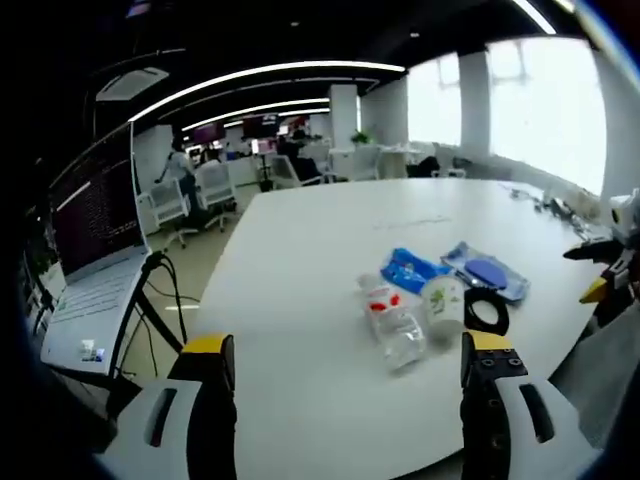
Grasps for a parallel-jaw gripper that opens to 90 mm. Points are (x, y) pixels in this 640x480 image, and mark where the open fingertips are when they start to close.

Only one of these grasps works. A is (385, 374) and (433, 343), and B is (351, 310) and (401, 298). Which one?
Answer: B

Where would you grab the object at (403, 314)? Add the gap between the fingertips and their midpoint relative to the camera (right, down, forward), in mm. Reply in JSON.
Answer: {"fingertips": [[351, 312], [400, 297]], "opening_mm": 84, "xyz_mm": [56, 92, 317]}

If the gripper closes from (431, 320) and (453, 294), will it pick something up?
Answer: No

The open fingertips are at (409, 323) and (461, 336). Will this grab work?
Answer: No

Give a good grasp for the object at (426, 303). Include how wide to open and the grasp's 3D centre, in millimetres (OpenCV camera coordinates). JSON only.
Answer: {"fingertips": [[418, 305], [467, 309]], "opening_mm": 84, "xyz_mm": [158, 95, 290]}

